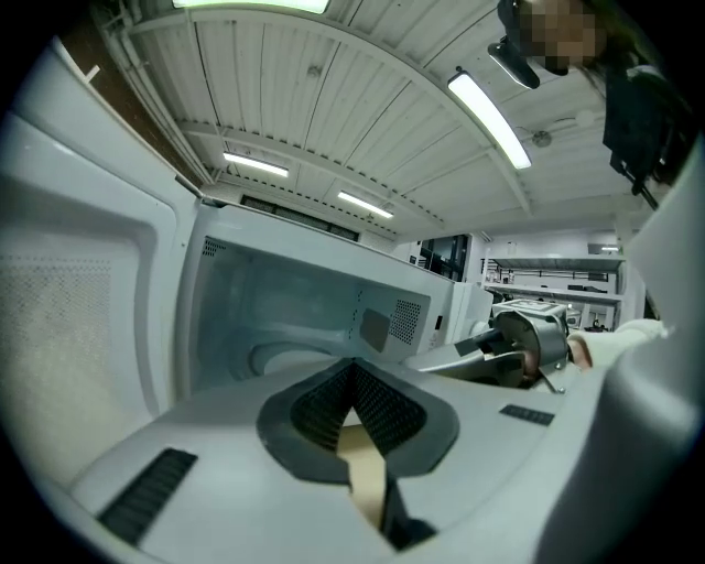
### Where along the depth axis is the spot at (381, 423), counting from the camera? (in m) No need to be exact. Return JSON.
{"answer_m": 0.07}

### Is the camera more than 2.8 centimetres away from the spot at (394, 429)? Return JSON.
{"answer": true}

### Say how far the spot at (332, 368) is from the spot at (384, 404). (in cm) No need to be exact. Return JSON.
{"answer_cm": 4}

